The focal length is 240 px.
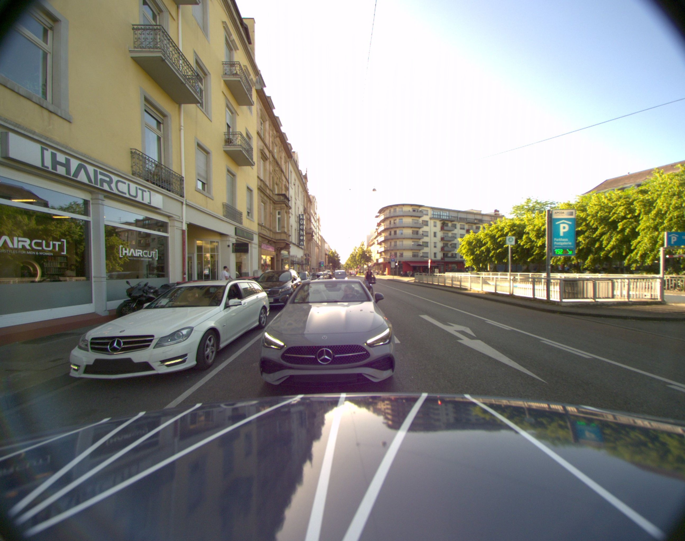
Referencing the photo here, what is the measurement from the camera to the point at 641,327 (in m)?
6.94

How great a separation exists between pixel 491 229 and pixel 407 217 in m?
31.7

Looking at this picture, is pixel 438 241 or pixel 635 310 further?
pixel 438 241

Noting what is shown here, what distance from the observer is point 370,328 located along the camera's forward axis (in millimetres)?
3357

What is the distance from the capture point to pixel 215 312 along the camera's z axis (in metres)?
5.29

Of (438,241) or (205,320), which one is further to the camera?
(438,241)

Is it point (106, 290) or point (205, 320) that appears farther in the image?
point (106, 290)

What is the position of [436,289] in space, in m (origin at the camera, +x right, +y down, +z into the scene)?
(7.53, 1.36, 19.50)

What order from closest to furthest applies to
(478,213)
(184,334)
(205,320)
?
(184,334)
(205,320)
(478,213)

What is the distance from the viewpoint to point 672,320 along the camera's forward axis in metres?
7.30

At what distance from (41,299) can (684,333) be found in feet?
51.8

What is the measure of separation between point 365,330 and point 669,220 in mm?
21687

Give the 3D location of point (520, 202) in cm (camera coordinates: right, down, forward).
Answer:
(3065, -1230, 4182)

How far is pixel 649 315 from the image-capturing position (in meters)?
7.91

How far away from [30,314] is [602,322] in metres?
15.2

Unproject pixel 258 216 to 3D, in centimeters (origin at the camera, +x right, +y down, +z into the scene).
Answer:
(-685, -453, 1936)

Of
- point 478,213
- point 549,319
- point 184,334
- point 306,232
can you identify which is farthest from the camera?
point 478,213

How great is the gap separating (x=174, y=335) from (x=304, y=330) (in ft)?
6.79

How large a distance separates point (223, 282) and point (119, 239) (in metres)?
4.88

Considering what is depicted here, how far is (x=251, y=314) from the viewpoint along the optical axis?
5.91 m

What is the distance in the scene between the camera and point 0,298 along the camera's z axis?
4.88 metres

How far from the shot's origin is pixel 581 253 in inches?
788

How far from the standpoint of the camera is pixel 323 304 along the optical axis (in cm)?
550
